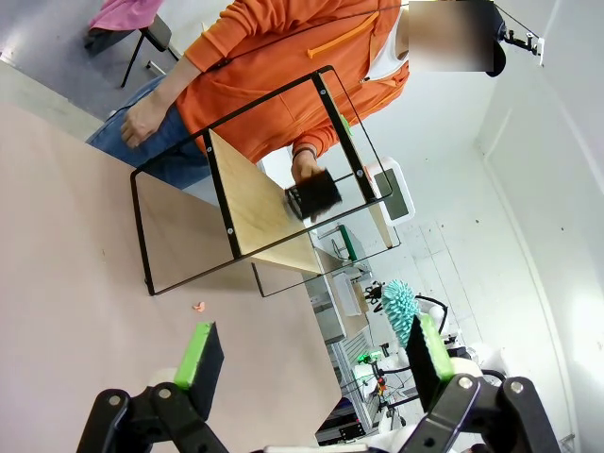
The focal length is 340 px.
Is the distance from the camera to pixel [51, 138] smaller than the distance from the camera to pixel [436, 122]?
yep
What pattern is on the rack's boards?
The boards have a light wood grain.
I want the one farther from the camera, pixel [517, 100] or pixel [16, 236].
pixel [517, 100]
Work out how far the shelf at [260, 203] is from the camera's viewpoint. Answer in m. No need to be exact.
0.6
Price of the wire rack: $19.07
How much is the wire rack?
$19.07
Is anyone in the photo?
Yes, a person is standing by the table.
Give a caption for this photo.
A person holds a dark object at a black-framed rack on a table, seen from between two gripper fingers.
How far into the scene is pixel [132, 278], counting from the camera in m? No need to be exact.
0.4
